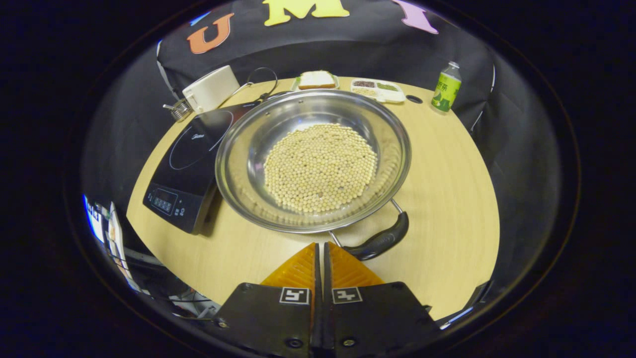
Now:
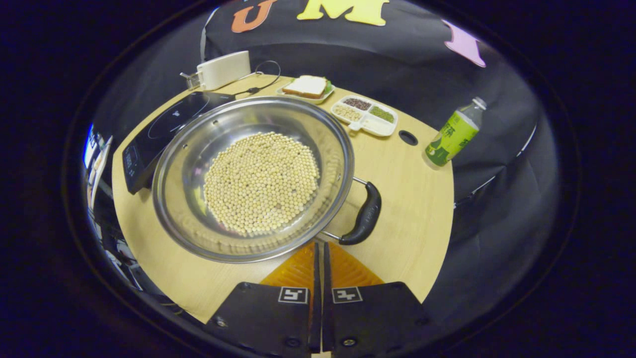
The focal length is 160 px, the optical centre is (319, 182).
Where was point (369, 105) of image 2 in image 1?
[373, 83]
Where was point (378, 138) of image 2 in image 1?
[398, 104]
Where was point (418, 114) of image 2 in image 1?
[405, 80]
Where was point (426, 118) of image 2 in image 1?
[411, 82]
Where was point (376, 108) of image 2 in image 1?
[378, 83]
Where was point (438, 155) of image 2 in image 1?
[443, 105]
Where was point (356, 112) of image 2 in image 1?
[370, 90]
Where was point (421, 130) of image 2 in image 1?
[417, 91]
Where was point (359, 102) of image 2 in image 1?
[365, 82]
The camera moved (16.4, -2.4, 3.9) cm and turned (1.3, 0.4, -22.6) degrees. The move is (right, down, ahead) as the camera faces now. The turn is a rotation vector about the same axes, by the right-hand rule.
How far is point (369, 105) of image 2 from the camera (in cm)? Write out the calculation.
Match in image 1: (373, 83)
Lens distortion: too large to triangulate
Estimated depth ≈ 38.0 cm
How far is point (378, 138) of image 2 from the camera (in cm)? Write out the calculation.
Match in image 1: (398, 104)
Lens distortion: too large to triangulate
Estimated depth ≈ 32.3 cm
